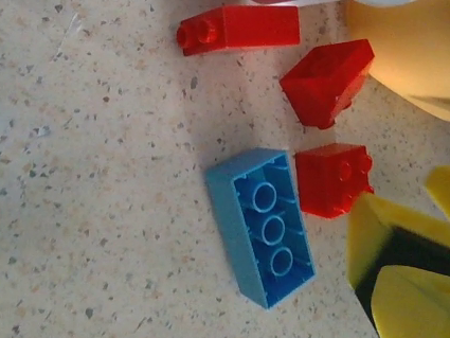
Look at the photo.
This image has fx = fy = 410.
Which edge of the image, left or right, should be trimmed inward to remove the long brick near [261, 226] while keeping the small brick near [334, 178]? -> left
If every pixel's y is replaced by the image height minus y, which side of the small brick near [334, 178] does the narrow brick near [238, 29] land on, left or right? -> left
Would turning the camera left reduce the error in centring the sloped brick near [326, 81]? -> no
Cropping away the upper part of the picture bit by bit, which of the sloped brick near [326, 81] or the narrow brick near [238, 29] is the last to remain? -> the sloped brick
